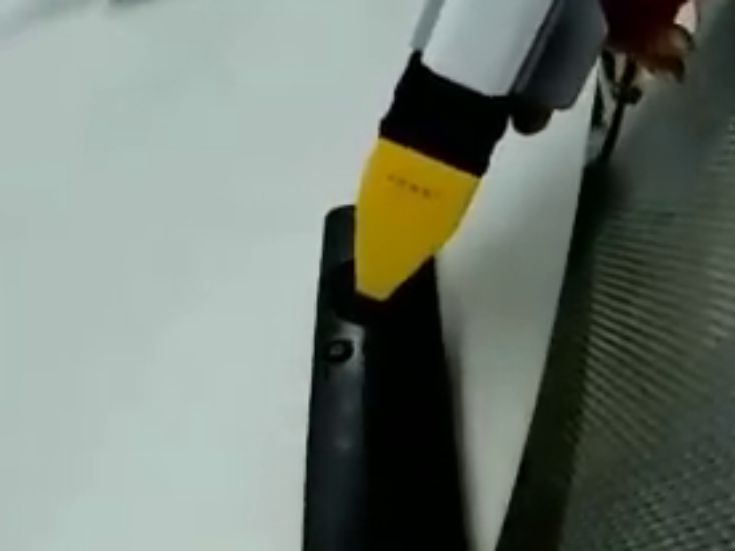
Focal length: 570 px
**i need the depth for the spot at (145, 379)**
around 6.7 inches

**The spot at (512, 11) from the spot at (320, 395), distance?**
around 4.2 inches

**Give me the depth of the spot at (509, 105).**
around 4.7 inches

**How far away from the viewer does the spot at (211, 296) sit?**
around 7.7 inches

**Is the spot at (339, 86) more than 17 inches from where the picture was taken? Write 1 for yes and 0 for no.**
0

